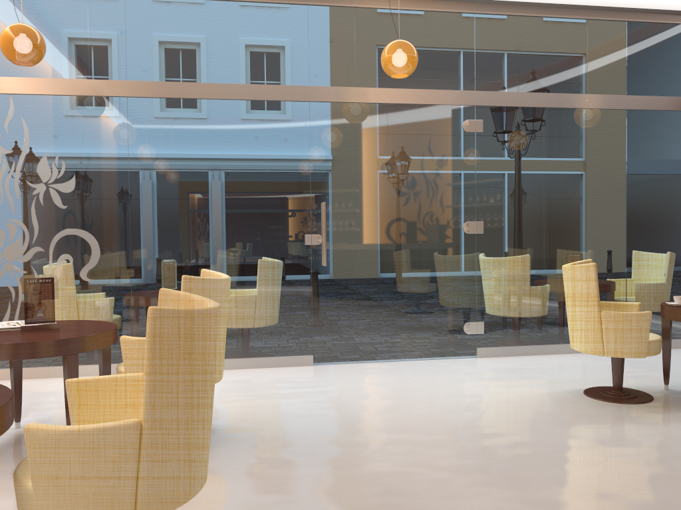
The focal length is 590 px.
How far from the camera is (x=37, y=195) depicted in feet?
17.0

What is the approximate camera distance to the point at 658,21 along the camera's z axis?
608cm

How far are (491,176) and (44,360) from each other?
4503 millimetres

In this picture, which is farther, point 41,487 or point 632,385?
point 632,385

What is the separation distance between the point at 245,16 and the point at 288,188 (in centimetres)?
162

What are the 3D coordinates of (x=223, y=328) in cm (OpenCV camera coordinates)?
(-71, 44, 355)

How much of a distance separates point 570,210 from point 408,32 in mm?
2414

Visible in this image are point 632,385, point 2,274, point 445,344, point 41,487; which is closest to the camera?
point 41,487

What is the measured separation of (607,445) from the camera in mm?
3397

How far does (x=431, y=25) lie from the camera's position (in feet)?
18.7

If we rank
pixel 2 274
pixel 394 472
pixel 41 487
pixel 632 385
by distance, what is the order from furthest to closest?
pixel 2 274
pixel 632 385
pixel 394 472
pixel 41 487

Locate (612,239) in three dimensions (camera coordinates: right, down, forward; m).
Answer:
(2.80, -0.16, 6.08)

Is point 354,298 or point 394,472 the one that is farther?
point 354,298

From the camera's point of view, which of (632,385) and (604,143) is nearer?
(632,385)

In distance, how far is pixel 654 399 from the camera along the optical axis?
4.33 m

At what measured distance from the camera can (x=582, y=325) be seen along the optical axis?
4.28 m

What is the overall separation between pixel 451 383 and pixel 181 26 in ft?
12.9

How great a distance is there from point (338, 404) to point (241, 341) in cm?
154

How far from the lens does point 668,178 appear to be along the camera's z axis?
6.16 meters

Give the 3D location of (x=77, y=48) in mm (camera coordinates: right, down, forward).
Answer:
(-2317, -1819, 5196)

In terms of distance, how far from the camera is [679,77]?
615cm

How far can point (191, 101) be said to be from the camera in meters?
5.37

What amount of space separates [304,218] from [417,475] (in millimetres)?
3045
